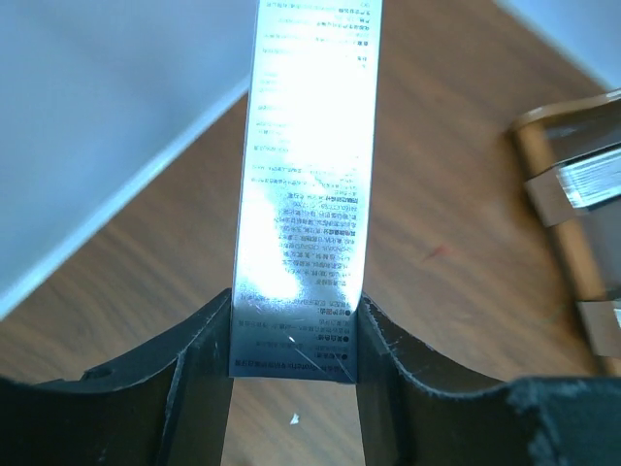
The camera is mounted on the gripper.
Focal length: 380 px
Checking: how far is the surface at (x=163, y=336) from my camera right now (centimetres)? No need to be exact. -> About 9cm.
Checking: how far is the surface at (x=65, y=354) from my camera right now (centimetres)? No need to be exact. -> About 28cm.
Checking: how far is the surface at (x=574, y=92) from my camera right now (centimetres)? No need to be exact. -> About 42cm.
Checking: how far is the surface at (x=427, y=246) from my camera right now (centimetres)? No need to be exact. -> About 35cm.
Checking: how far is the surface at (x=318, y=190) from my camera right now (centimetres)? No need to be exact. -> About 13cm.
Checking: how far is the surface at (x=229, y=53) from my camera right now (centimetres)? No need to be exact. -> About 34cm.
